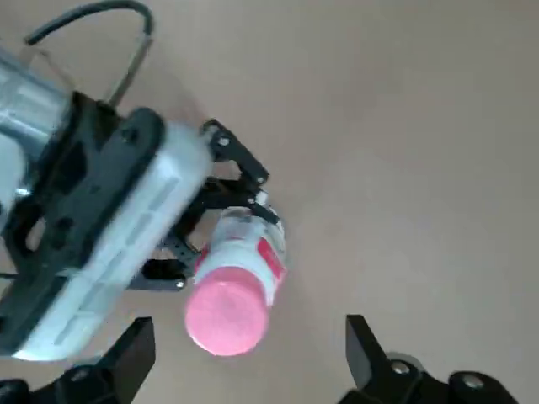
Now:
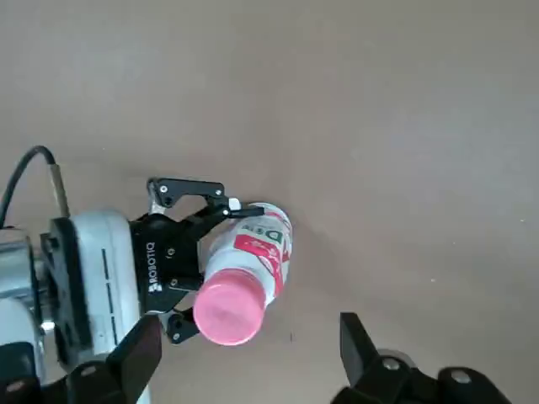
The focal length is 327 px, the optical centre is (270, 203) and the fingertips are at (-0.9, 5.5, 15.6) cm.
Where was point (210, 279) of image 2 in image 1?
[224, 270]
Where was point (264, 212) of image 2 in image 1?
[276, 222]
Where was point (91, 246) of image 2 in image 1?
[165, 167]
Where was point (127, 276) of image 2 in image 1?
[168, 219]
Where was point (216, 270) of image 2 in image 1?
[232, 263]
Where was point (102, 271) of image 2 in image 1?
[151, 198]
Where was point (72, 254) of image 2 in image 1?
[143, 161]
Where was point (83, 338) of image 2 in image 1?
[83, 256]
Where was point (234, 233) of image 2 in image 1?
[255, 232]
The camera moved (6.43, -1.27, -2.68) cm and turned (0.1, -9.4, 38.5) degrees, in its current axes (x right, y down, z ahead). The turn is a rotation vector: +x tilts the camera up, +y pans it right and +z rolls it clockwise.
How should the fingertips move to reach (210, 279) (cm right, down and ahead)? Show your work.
In image 1: (224, 270)
Lens distortion: small
With the camera's turn undone = (224, 270) rotated by (-0.1, 9.4, -38.5) degrees = (326, 267)
Shift in x = 326 - 210 = 116 px
Pixels from centre = 326 - 270 = 56 px
Depth = (focal length * move right - pixels from centre * move ahead) / shift = (327 * 6.43 - 56 * (-2.68)) / 116 = (2102.61 - (-150.08)) / 116 = 2252.69 / 116 = 19.4 cm
Right of the camera = (x - centre x) * depth / focal length = (210 - 270) * 19.4 / 327 = -3.6 cm
Down from the camera = (y - centre y) * depth / focal length = (279 - 203) * 19.4 / 327 = 4.5 cm
From the fingertips = (right, down, depth) - fingertips = (-3.6, 4.5, 19.4) - (-0.9, 5.5, 15.6) = (-2.7, -1.0, 3.8) cm
Between the fingers? no
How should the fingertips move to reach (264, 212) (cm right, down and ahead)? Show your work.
In image 1: (276, 222)
Lens distortion: small
With the camera's turn undone = (276, 222) rotated by (-0.1, 9.4, -38.5) degrees = (337, 197)
Shift in x = 337 - 264 = 73 px
Pixels from centre = 337 - 270 = 67 px
Depth = (focal length * move right - pixels from centre * move ahead) / shift = (327 * 6.43 - 67 * (-2.68)) / 73 = (2102.61 - (-179.56)) / 73 = 2282.17 / 73 = 31.3 cm
Right of the camera = (x - centre x) * depth / focal length = (264 - 270) * 31.3 / 327 = -0.6 cm
Down from the camera = (y - centre y) * depth / focal length = (212 - 203) * 31.3 / 327 = 0.9 cm
From the fingertips = (right, down, depth) - fingertips = (-0.6, 0.9, 31.3) - (-0.9, 5.5, 15.6) = (0.3, -4.6, 15.7) cm
Between the fingers? no
